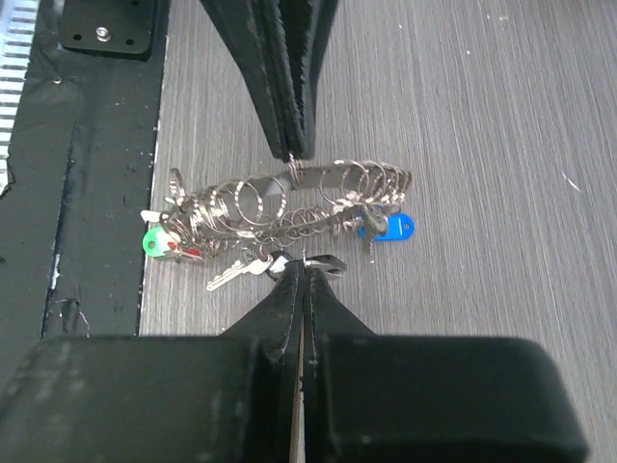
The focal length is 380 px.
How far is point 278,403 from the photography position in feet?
0.181

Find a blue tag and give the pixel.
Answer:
(390, 229)

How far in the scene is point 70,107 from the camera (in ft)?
0.953

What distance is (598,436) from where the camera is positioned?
11.49 inches

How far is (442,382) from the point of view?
1.26 inches

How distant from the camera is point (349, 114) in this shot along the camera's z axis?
33.1cm

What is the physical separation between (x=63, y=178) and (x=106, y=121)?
5.6 centimetres

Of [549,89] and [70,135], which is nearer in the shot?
[70,135]

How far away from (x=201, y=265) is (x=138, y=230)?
5.4 cm

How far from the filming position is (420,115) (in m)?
0.342

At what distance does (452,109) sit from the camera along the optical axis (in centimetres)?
35.0

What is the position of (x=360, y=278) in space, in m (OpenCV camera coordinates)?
(0.039, 0.037, 0.295)

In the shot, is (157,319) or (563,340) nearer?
(157,319)

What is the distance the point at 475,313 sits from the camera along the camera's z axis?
0.992ft

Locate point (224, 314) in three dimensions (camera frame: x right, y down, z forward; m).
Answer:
(-0.062, 0.060, 0.272)

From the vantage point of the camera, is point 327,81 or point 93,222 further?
point 327,81

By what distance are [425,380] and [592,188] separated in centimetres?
41.4

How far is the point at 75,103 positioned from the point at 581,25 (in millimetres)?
506
